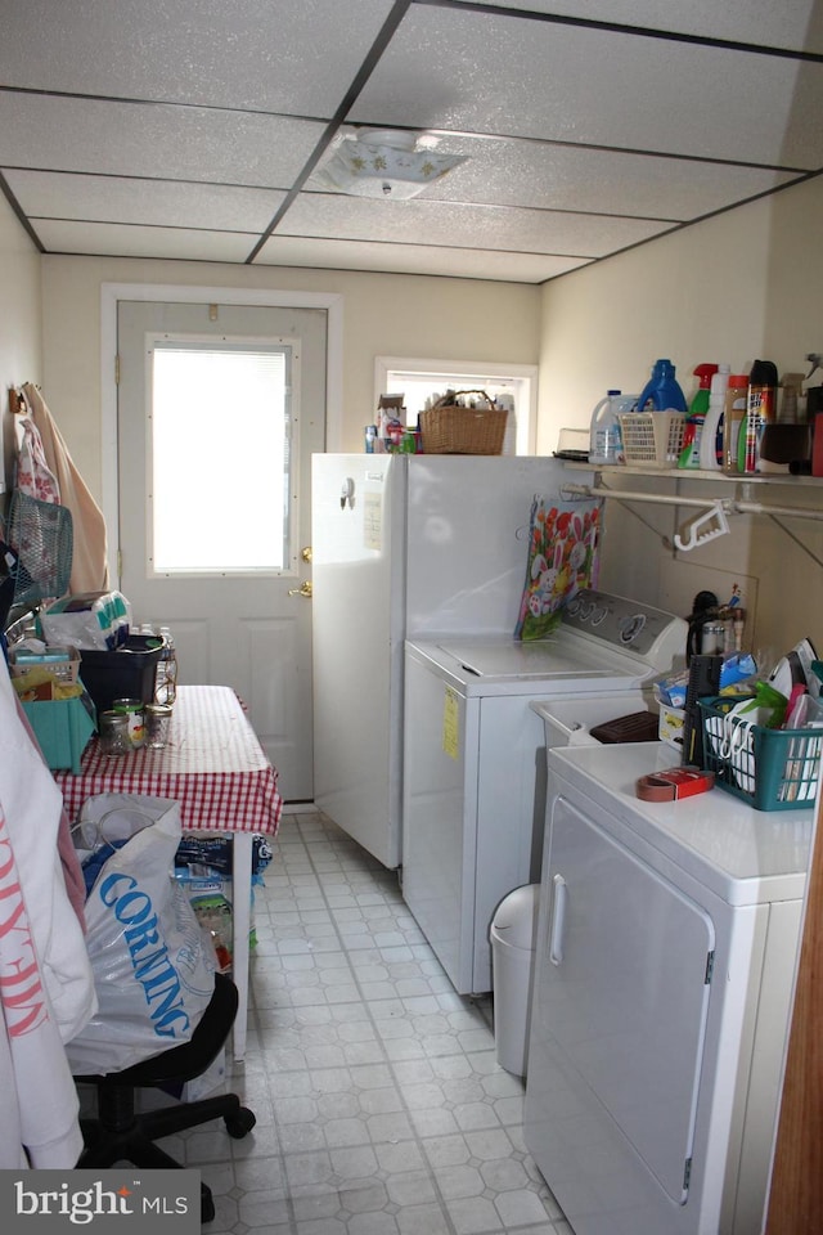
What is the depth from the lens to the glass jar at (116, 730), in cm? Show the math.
Edge pixels: (114, 711), (114, 755)
Real size across the line of sight: about 10.9 cm
Size in pixels = 755 - 711 = 44 px
Focal length: about 1020 px
Distance from the camera = focal length * real size / size in pixels = 1020 * 10.9 / 44 = 252.7 cm
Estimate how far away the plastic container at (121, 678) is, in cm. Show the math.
Edge pixels: (80, 653), (162, 653)
Real size across the line of sight: about 21.1 cm
Size in pixels = 162 - 80 = 82 px
Distance from the camera = focal length * real size / size in pixels = 1020 * 21.1 / 82 = 262.5 cm
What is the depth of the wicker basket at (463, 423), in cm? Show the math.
Edge pixels: (418, 423), (507, 423)
Real size across the line of sight: about 29.2 cm
Size in pixels = 507 - 418 = 89 px
Distance from the camera = focal length * real size / size in pixels = 1020 * 29.2 / 89 = 334.7 cm
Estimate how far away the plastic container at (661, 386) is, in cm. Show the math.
Edge pixels: (661, 359), (661, 412)
Real size across the line of sight: about 14.2 cm
Size in pixels = 412 - 359 = 53 px
Distance from the camera = focal length * real size / size in pixels = 1020 * 14.2 / 53 = 273.3 cm
